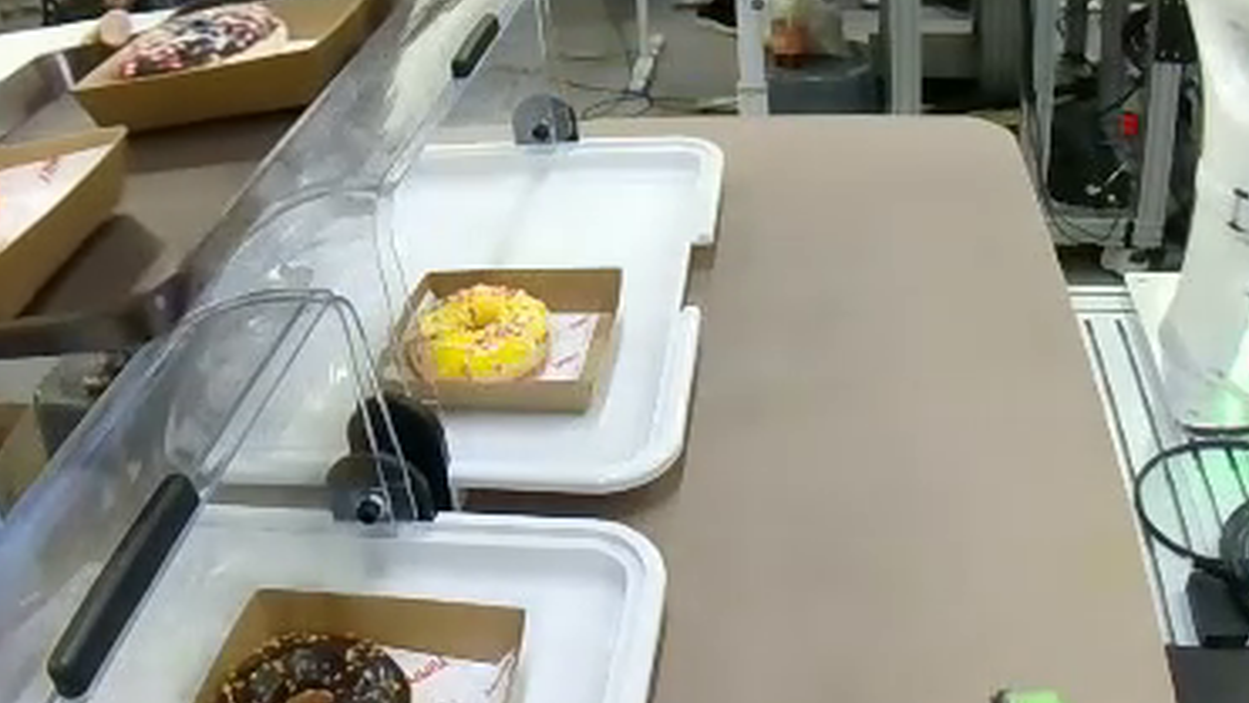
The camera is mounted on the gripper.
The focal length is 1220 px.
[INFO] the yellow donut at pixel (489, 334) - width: 8.6 cm
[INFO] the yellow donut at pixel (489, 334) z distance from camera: 76.8 cm
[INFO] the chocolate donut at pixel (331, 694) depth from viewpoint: 54.2 cm
